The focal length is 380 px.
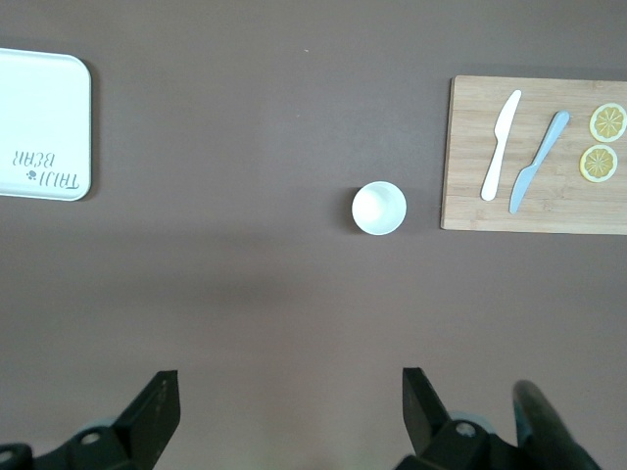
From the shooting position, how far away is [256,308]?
0.638m

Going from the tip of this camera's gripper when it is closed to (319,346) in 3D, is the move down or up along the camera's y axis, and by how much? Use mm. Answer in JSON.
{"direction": "down", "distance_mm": 128}

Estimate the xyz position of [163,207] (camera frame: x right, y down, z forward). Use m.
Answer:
(-0.247, -0.048, 0.611)

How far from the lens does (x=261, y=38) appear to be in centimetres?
57.6

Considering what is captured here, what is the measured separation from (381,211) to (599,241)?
37.5cm

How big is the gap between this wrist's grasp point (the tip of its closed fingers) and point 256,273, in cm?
47.4

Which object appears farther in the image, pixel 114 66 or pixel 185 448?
pixel 185 448

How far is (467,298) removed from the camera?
64.0 centimetres

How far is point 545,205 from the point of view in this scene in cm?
60.5

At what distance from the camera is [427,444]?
11.1cm

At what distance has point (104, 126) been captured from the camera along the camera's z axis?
59.2 cm

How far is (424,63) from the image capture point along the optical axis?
23.03 inches

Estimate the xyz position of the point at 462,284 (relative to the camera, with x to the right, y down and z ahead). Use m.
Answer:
(0.248, 0.081, 0.637)

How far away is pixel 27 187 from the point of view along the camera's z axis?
0.599m

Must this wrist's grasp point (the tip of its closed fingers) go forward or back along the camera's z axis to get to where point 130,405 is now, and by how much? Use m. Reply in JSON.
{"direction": "back", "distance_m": 0.042}

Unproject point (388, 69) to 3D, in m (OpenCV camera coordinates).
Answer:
(0.113, -0.260, 0.585)

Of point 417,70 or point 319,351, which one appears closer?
point 417,70

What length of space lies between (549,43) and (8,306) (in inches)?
38.38

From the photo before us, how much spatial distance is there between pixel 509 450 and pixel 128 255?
633 mm

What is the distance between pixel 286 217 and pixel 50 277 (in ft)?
1.334

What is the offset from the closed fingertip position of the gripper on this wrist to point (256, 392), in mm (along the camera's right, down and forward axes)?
(-93, 212, 496)

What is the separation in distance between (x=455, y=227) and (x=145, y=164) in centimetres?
50.5

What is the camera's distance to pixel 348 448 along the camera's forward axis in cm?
67.8

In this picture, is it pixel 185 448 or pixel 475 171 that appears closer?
pixel 475 171

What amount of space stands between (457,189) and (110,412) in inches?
27.71
